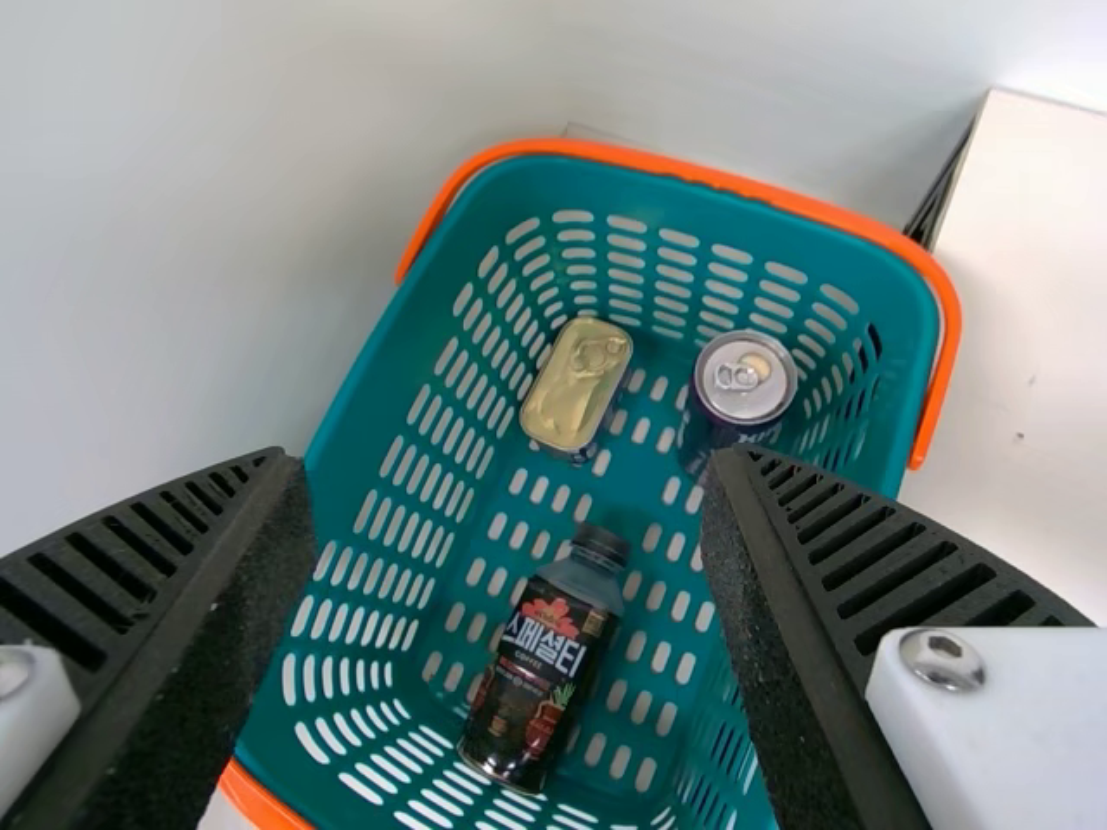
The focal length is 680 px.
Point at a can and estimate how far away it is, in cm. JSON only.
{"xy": [744, 381], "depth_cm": 36.7}
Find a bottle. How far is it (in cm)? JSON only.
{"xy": [531, 692], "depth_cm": 40.4}
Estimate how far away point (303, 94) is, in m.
0.377
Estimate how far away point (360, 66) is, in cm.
40.2
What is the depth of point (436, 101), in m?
0.471
